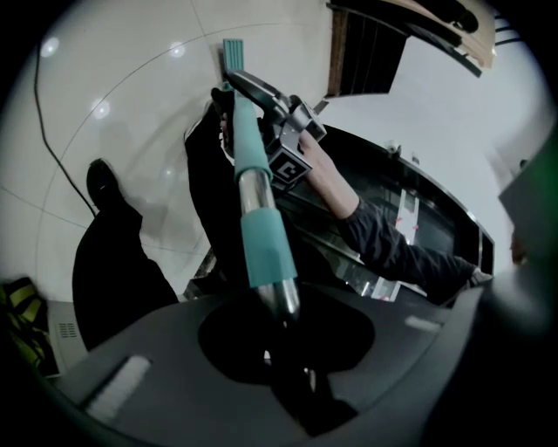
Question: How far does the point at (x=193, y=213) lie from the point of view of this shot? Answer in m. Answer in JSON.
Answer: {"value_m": 0.608}

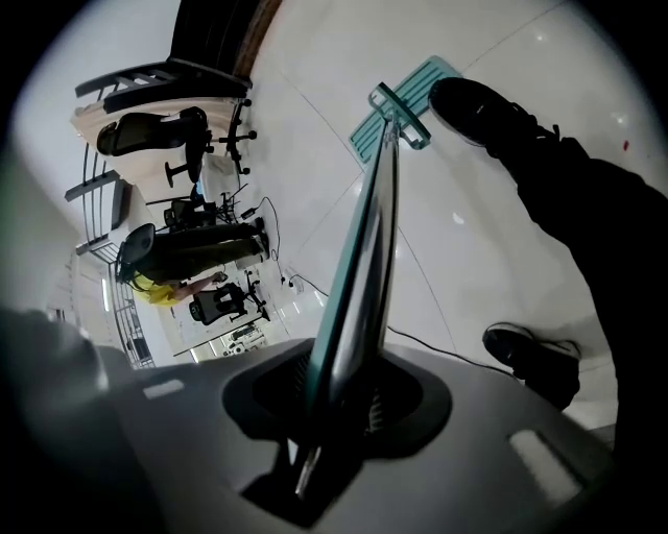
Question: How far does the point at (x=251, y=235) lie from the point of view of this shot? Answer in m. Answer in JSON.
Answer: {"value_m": 1.199}

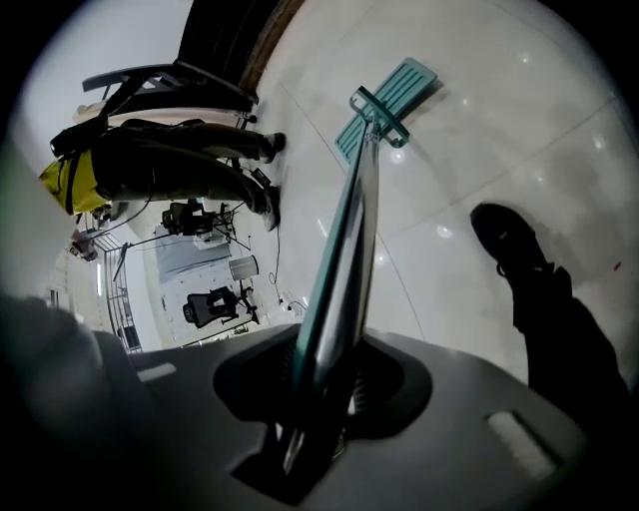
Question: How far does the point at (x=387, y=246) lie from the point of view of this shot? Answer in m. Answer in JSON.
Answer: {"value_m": 0.414}

